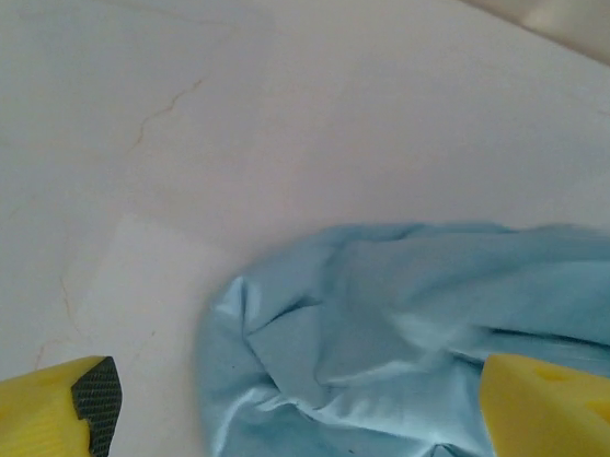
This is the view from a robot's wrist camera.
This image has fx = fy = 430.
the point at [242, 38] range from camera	39.5 cm
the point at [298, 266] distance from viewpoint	33.6 cm
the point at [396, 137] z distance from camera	39.9 cm
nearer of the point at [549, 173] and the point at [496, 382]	The point at [496, 382]
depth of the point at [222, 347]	31.0 cm
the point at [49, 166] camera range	32.5 cm
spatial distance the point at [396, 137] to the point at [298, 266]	15.9 cm
